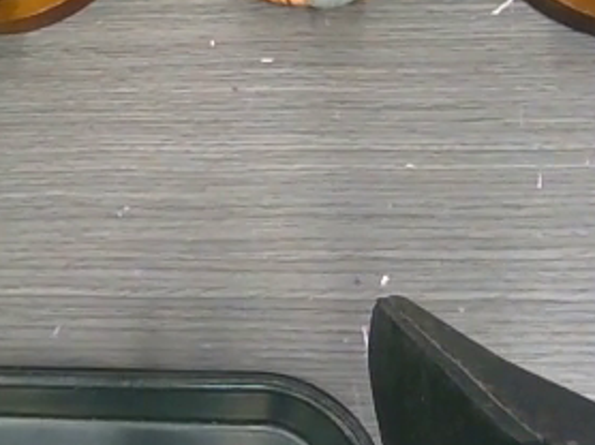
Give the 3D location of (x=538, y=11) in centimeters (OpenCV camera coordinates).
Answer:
(8.5, -7.6, 31.4)

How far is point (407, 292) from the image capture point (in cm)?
28.7

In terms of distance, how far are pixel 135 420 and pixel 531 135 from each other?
6.53 inches

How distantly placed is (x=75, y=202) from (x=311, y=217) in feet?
0.276

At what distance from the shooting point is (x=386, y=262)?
290mm

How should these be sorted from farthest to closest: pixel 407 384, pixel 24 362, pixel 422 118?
pixel 422 118
pixel 24 362
pixel 407 384

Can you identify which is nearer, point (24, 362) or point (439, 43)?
point (24, 362)

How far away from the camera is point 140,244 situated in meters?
0.292

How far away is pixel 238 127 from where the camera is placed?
0.994ft

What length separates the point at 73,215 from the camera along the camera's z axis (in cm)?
29.5

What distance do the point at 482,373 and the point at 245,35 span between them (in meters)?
0.228

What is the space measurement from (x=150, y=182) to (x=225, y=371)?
2.83 inches

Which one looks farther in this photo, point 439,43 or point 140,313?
point 439,43

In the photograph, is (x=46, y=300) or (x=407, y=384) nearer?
(x=407, y=384)

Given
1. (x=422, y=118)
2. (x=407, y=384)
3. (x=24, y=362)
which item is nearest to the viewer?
(x=407, y=384)

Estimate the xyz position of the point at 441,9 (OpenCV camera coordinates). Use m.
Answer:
(0.052, -0.078, 0.315)

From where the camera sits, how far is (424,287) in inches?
11.33

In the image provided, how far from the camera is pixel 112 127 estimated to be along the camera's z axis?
0.303 metres

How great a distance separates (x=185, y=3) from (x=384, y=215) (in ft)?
0.363

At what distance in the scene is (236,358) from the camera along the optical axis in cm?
28.1

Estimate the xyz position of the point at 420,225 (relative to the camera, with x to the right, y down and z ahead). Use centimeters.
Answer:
(4.1, 0.1, 29.3)

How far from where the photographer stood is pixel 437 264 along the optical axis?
290mm

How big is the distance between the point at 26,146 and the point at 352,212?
12.1cm
